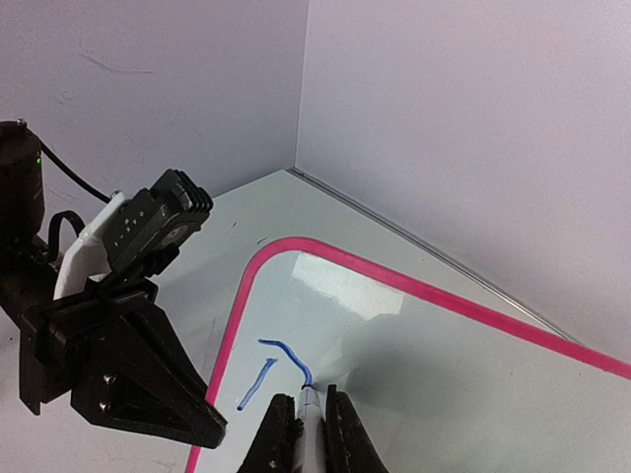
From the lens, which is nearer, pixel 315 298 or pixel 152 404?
pixel 315 298

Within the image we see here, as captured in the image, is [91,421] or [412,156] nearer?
[91,421]

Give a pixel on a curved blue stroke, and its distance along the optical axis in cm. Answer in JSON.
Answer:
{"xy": [288, 353], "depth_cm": 13.9}

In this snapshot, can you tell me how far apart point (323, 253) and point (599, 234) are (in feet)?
1.555

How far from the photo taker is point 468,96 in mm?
435

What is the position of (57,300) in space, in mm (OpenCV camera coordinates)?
(-124, 32, 135)

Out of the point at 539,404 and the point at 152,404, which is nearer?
the point at 539,404

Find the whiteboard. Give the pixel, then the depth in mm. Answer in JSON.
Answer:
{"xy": [444, 374], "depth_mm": 119}

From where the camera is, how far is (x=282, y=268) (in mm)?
140

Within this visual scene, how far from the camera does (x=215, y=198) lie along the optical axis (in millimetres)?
622

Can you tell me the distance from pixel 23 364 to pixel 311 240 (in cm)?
15.4

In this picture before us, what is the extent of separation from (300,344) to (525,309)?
1.706ft

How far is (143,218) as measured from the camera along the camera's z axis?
13.3 centimetres

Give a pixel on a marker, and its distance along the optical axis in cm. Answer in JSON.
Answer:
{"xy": [308, 419], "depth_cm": 8.0}

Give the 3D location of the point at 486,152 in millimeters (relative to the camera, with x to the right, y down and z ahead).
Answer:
(269, -127, 454)

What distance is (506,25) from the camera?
34.2 centimetres

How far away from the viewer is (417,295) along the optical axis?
12.3 cm

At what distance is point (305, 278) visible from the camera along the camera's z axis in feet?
0.452

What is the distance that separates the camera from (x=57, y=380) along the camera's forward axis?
0.127 meters

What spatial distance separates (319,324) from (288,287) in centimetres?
2.0
